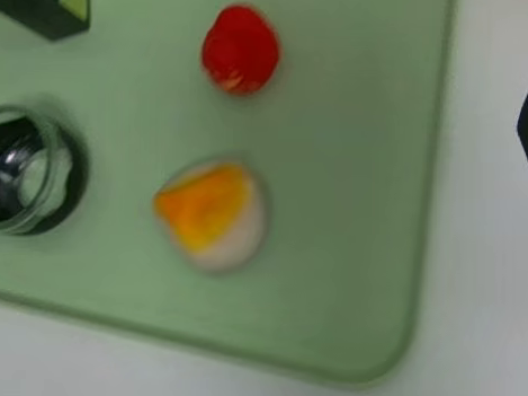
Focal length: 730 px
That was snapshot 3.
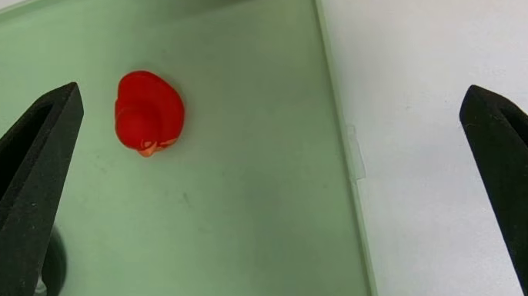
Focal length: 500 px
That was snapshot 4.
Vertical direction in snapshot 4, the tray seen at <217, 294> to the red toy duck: up.
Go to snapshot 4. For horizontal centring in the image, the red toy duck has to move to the right.
